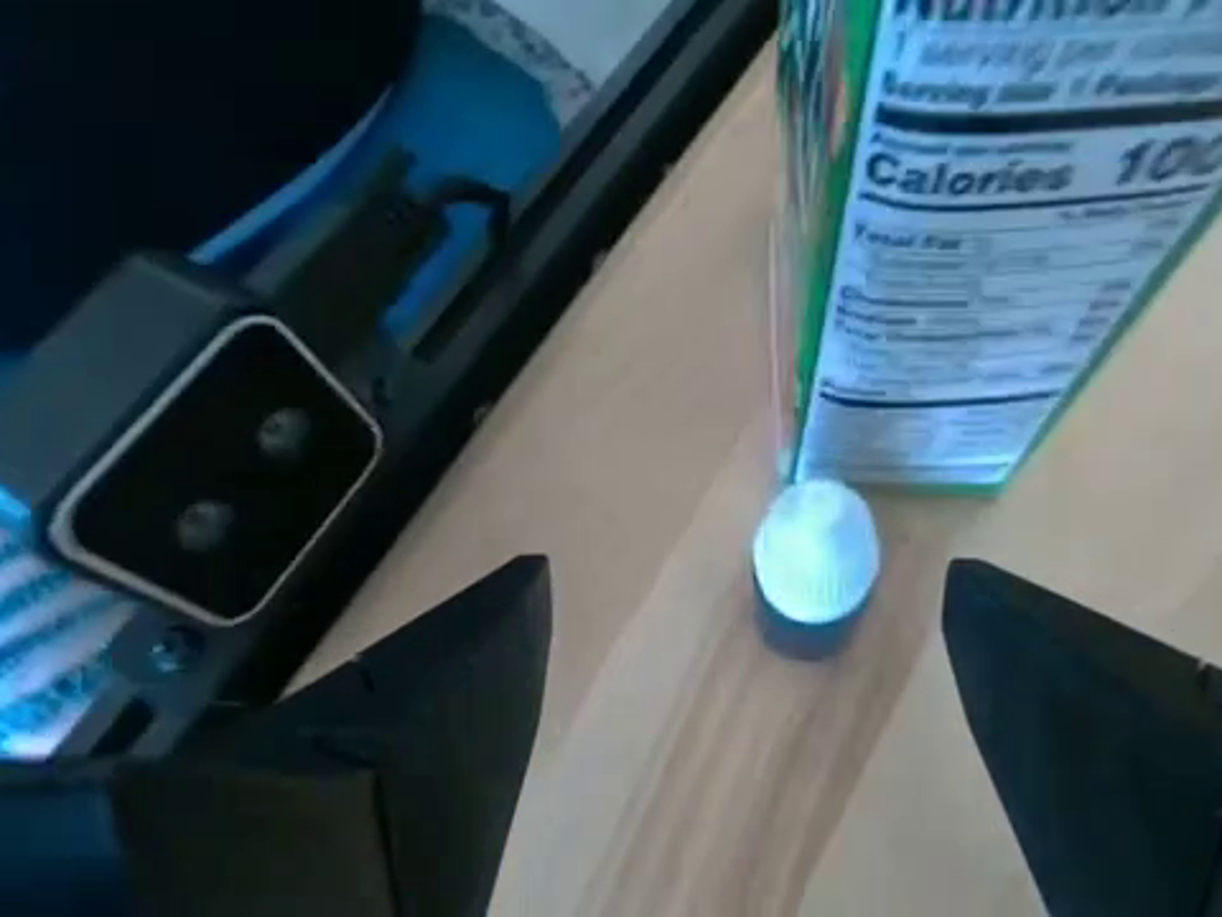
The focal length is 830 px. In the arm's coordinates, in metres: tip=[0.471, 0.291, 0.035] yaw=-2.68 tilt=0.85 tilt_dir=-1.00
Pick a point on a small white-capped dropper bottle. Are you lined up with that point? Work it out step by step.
Small white-capped dropper bottle: pixel (815, 554)
Going straight down, the gripper lands at: (765, 667)
Offset right in the picture ≈ 0.008 m
Offset up in the picture ≈ 0.008 m
Picture right, in the arm's axes = (cos(yaw), sin(yaw)) = (cos(-2.68), sin(-2.68)) = (-0.895, -0.445)
Picture up, in the arm's axes = (-sin(yaw), cos(yaw)) = (0.445, -0.895)
Move = offset right · picture right + offset up · picture up = 0.008 · (-0.895, -0.445) + 0.008 · (0.445, -0.895) = (-0.004, -0.011) m
New position = tip + move = (0.471, 0.291) + (-0.004, -0.011) = (0.467, 0.280) m
Length of the move = √((-0.004)² + (-0.011)²) = 0.012 m
Lined up (within 0.02 m)? 0.012 < 0.02, so yes
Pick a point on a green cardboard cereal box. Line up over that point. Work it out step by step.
Green cardboard cereal box: pixel (1027, 230)
Going straight down, the gripper lands at: (765, 667)
Offset right in the picture ≈ 0.031 m
Offset up in the picture ≈ 0.026 m
Picture right, in the arm's axes = (cos(yaw), sin(yaw)) = (cos(-2.68), sin(-2.68)) = (-0.895, -0.445)
Picture up, in the arm's axes = (-sin(yaw), cos(yaw)) = (0.445, -0.895)
Move = offset right · picture right + offset up · picture up = 0.031 · (-0.895, -0.445) + 0.026 · (0.445, -0.895) = (-0.016, -0.037) m
New position = tip + move = (0.471, 0.291) + (-0.016, -0.037) = (0.455, 0.254) m
Length of the move = √((-0.016)² + (-0.037)²) = 0.040 m
Lined up to begin with (within 0.02 m)? 0.040 ≥ 0.02, so no
